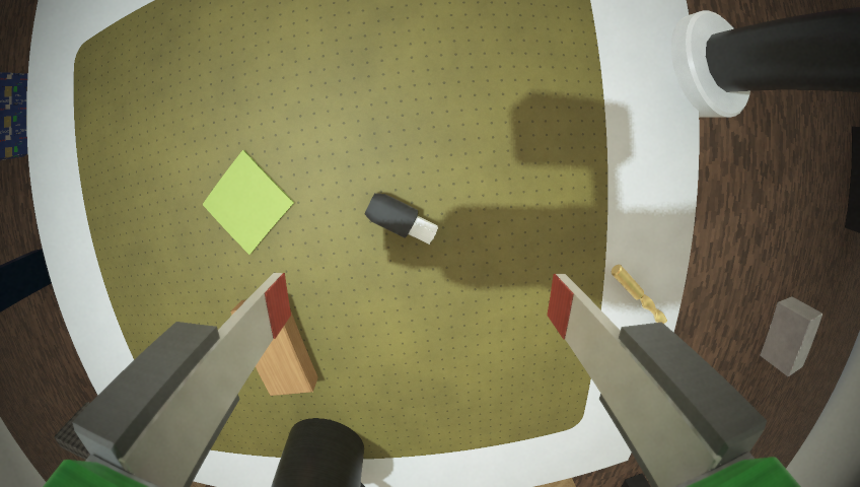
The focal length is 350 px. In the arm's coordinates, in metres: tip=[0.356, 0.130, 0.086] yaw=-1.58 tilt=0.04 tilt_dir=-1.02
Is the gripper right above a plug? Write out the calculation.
Plug: at (400, 218)
Going straight down, the gripper lands at: (414, 232)
Gap right in the picture ≈ -0.008 m
Gap up in the picture ≈ 0.010 m
Picture right, in the arm's axes = (cos(yaw), sin(yaw)) = (cos(-1.58), sin(-1.58)) = (-0.009, -1.000)
Picture up, in the arm's axes = (-sin(yaw), cos(yaw)) = (1.000, -0.009)
Move = gap right * picture right + gap up * picture up = -0.008 * (-0.009, -1.000) + 0.010 * (1.000, -0.009) = (0.010, 0.008) m
Goal = tip + move = (0.356, 0.130) + (0.010, 0.008) = (0.366, 0.138) m
Distance to move = sqrt(0.010^2 + 0.008^2) = 0.013 m
Lined up (within 0.02 m)? 0.013 < 0.02, so yes
